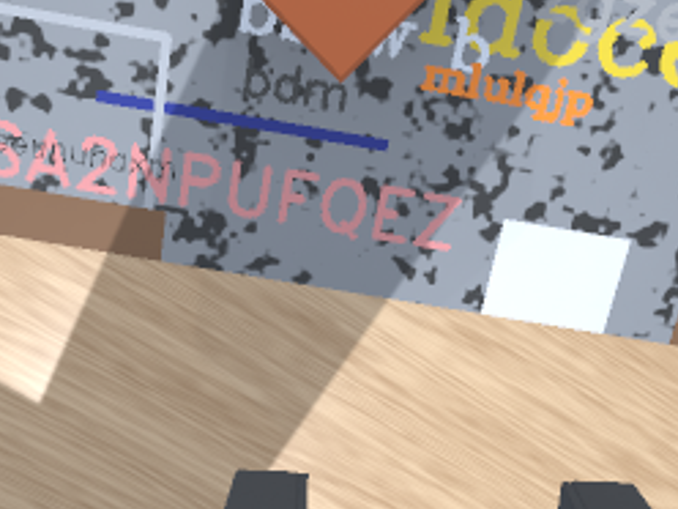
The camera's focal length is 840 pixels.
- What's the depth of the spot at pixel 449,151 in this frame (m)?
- Relative to the camera, the spot at pixel 449,151 sits at a depth of 0.279 metres.
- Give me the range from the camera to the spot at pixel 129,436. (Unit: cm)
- In camera coordinates, the spot at pixel 129,436 has a depth of 30.5 centimetres.
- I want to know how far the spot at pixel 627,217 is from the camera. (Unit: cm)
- In this image, the depth of the spot at pixel 627,217 is roughly 28.6 centimetres.
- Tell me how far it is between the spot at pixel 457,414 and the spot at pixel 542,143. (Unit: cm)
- Straight-line distance, the spot at pixel 457,414 to the spot at pixel 542,143: 10.1 centimetres.
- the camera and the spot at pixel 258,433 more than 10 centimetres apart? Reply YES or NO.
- YES
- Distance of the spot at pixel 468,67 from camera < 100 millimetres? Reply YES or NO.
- NO
